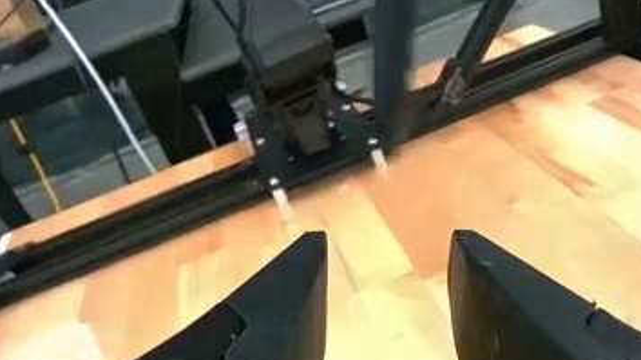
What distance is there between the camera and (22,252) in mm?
612

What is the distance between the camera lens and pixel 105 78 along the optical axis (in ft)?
2.768

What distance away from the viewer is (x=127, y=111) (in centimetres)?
88.6

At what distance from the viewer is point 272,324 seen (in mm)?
69

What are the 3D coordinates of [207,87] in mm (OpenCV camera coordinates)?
(-165, -136, 859)

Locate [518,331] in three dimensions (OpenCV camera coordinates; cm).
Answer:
(2.5, 1.9, 7.4)

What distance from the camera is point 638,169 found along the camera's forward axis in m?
0.439

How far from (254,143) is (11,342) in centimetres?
29.6

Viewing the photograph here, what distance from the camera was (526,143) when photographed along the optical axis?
1.706 ft

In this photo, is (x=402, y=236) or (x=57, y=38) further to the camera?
(x=57, y=38)

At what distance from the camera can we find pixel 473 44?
56.3cm

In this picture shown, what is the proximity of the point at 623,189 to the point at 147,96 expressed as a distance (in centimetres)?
66.3

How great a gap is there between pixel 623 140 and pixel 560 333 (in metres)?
0.470

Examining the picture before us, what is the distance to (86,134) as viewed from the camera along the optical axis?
2.736 meters

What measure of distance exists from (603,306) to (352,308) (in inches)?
6.40

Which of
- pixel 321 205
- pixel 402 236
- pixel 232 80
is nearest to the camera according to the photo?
pixel 402 236

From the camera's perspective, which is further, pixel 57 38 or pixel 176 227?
pixel 57 38

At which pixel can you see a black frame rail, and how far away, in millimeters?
(200, 201), 591 millimeters
